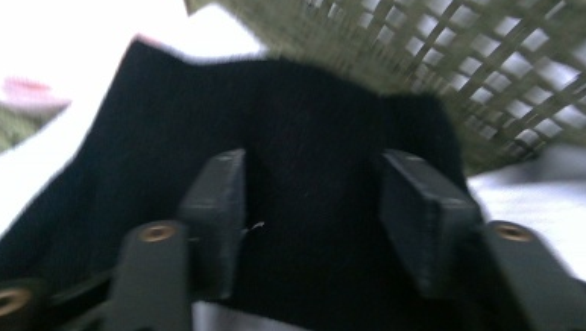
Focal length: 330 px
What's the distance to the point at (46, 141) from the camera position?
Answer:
4.7 in
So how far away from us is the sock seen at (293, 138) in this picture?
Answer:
4.3 in
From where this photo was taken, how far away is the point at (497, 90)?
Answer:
4.6 in
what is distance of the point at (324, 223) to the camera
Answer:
3.8 in
